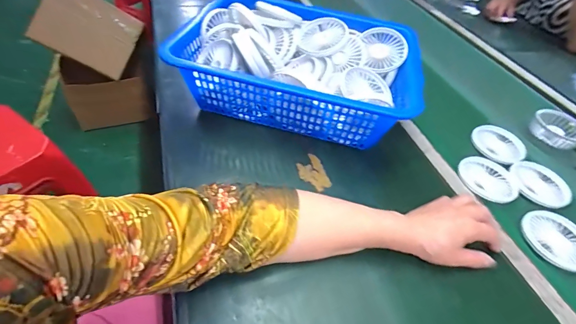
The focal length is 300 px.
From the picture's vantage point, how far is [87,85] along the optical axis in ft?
3.846

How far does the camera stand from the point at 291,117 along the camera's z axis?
0.469 meters

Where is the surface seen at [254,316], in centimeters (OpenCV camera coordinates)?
(-3.5, 16.1, 31.5)

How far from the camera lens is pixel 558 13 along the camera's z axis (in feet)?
3.131

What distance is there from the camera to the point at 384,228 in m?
0.345

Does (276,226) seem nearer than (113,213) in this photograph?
No

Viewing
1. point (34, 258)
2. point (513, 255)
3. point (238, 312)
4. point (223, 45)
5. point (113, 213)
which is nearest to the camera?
point (34, 258)

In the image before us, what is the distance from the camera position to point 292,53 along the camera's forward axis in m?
0.550

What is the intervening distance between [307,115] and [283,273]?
229 mm

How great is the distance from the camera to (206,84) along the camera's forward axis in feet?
1.486

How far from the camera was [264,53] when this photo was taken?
0.453 m

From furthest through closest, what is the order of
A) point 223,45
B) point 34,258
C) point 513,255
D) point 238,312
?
point 223,45 → point 513,255 → point 238,312 → point 34,258

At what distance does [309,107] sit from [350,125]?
6.8 cm

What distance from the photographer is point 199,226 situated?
0.920ft

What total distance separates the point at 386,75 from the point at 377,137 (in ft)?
0.462

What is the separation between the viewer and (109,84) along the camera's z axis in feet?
3.906

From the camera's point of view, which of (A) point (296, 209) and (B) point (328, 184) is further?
(B) point (328, 184)

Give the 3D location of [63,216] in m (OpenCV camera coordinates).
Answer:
(-0.148, 0.036, 0.199)

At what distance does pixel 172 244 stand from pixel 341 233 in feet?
0.585

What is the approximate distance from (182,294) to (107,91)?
1158 millimetres

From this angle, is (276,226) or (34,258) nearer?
(34,258)

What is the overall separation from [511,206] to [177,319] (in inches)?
19.02

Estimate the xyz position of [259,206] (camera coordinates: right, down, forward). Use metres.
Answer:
(-0.030, 0.048, 0.327)
